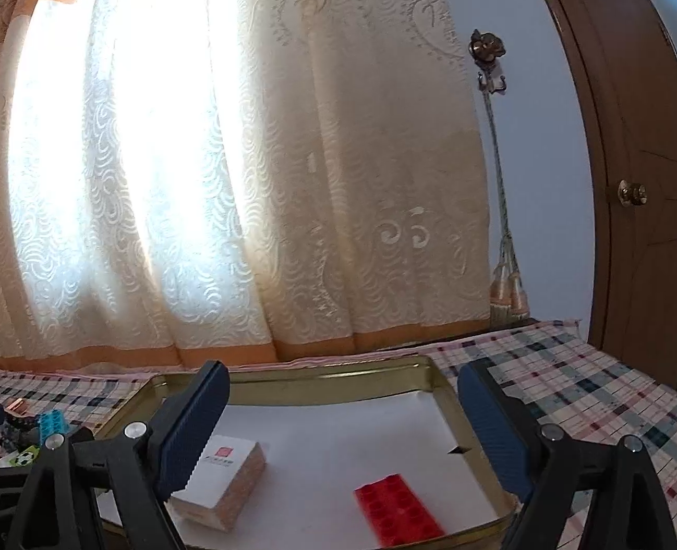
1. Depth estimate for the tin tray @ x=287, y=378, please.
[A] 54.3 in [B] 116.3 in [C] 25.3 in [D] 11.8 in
[D]
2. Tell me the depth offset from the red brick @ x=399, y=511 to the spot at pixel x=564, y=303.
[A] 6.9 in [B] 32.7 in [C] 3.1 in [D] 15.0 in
[D]
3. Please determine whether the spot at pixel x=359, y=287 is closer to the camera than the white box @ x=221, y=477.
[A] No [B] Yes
[A]
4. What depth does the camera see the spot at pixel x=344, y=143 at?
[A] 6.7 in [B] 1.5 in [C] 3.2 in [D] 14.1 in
[D]
